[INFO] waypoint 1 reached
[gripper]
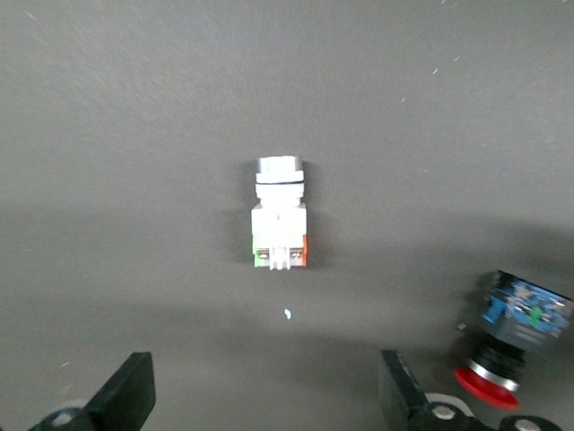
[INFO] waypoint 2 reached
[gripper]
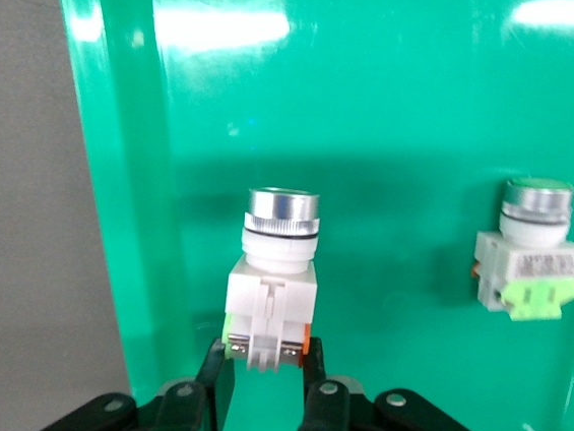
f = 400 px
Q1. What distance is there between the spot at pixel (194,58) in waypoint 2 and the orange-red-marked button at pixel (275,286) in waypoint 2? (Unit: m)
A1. About 0.101 m

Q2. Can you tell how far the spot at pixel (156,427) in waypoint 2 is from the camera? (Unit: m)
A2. About 0.093 m

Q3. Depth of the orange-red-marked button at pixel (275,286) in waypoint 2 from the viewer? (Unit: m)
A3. About 0.138 m

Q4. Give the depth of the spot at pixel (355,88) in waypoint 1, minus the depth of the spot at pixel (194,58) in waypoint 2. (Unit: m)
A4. 0.072 m

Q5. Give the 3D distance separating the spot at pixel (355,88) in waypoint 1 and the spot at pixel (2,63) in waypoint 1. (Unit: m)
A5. About 0.215 m

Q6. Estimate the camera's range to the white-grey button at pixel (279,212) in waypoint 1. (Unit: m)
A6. About 0.217 m

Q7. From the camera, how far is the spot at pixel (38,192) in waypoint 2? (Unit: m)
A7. About 0.179 m

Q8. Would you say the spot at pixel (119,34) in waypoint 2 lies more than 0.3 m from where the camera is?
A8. No

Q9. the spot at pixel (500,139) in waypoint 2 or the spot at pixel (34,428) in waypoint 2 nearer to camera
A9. The spot at pixel (500,139) in waypoint 2

